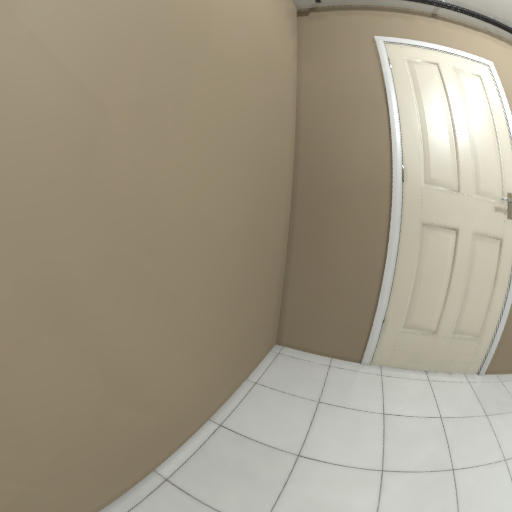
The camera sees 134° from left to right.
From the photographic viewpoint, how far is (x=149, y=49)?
25.4cm

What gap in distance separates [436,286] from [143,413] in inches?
51.19

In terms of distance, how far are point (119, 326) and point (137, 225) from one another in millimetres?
189

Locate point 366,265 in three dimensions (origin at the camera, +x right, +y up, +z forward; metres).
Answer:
(0.556, -0.048, 1.007)

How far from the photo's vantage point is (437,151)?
76.4 cm

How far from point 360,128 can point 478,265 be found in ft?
3.179

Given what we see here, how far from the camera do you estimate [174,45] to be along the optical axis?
298 mm

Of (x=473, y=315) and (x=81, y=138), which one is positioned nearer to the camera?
(x=81, y=138)

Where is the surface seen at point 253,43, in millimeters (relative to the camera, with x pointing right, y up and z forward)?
(-9, 806, 553)

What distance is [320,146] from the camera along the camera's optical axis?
1.037 m

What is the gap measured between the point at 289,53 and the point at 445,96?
37.22 inches

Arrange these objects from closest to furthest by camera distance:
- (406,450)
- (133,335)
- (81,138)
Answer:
(81,138)
(133,335)
(406,450)

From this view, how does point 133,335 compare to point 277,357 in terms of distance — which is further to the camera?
point 277,357

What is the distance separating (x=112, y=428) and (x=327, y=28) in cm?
215.9

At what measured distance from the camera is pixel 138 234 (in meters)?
0.359

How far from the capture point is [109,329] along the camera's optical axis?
12.36 inches

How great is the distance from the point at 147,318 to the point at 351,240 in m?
0.966

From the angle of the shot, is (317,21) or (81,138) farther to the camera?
(317,21)

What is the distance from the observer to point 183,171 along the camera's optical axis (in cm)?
43.4

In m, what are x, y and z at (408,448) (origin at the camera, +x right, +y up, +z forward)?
(0.559, -0.706, 0.436)

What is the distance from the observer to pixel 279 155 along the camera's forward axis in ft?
3.006

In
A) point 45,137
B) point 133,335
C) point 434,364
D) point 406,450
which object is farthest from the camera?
point 434,364

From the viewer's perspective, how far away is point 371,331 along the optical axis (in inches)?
39.55
